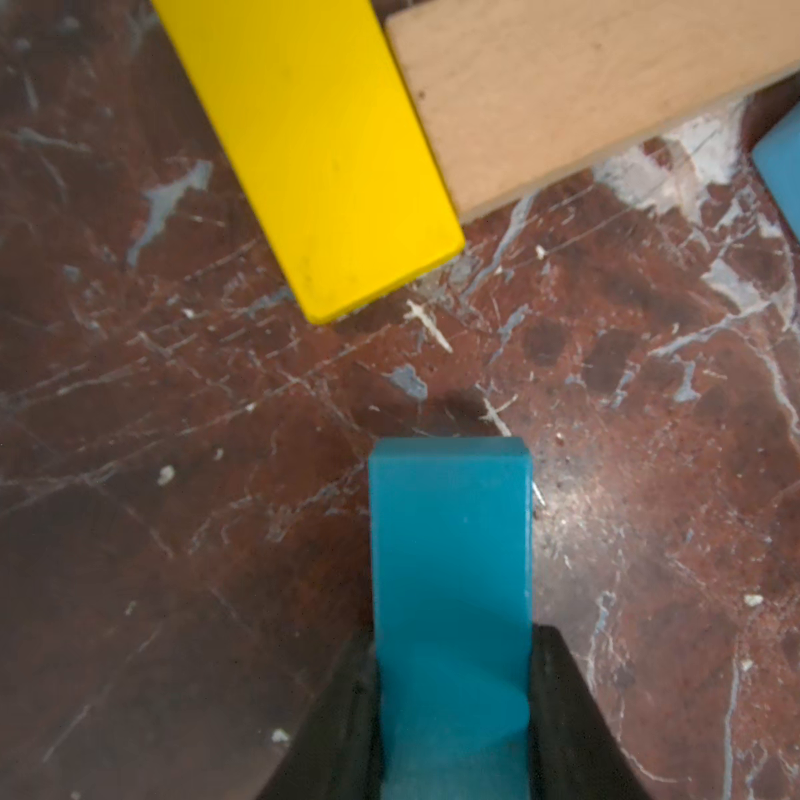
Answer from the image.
Operator: Can you tell how far the blue block seen at (x=447, y=487) is from the camera? No need to be exact. Say it as you would aloud.
Robot: three inches
Operator: how much distance between gripper fingers and the long yellow block seen at (x=292, y=68)
No need to be exact. Say it as you would aloud.
Robot: four inches
Operator: How far must the end effector travel sideways and vertically to aim directly at the plain tan wooden block seen at (x=541, y=85)? No need to be exact. Say it as you would aloud.
Robot: right one inch and up four inches
Operator: Teleop check — nudging the hand 3 inches forward, would it still be short of the plain tan wooden block seen at (x=541, y=85)? Write 1 for yes and 0 for no.
Robot: 0
Operator: does the gripper's pointing line pass within 2 inches of the blue block seen at (x=447, y=487)
Write 1 for yes and 0 for no.
Robot: 1
